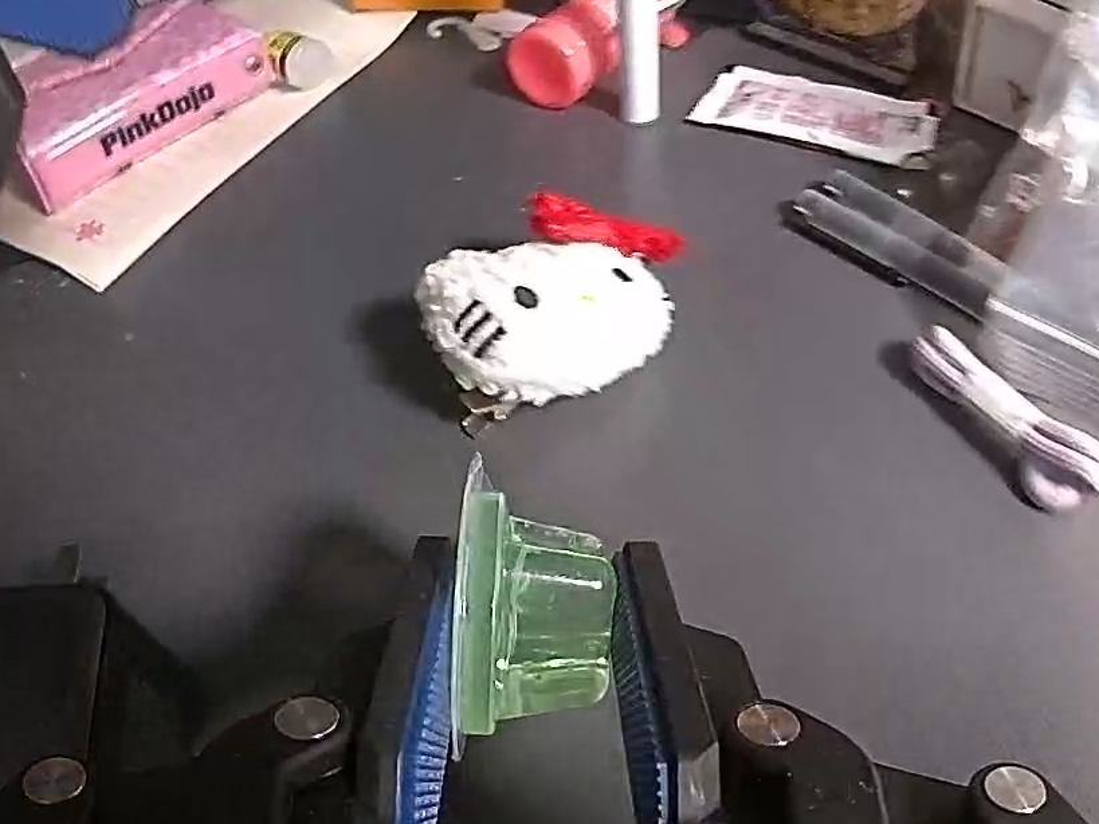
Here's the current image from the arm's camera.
Figure out whether the pink box or the red bow is nearer the camera. Answer in a sentence.
Comparing how far the red bow and the pink box are from the camera, the nearer is the red bow.
Roughly how long would you say the fluffy white plush at (536, 322) is? Answer in a sentence.
Lengthwise, the fluffy white plush at (536, 322) comes in at around 2.2 in.
What's the length of the vector from the fluffy white plush at (536, 322) to the red bow at (558, 220)? Answer in a sentence.
The distance separating the fluffy white plush at (536, 322) and the red bow at (558, 220) is roughly 1.5 in.
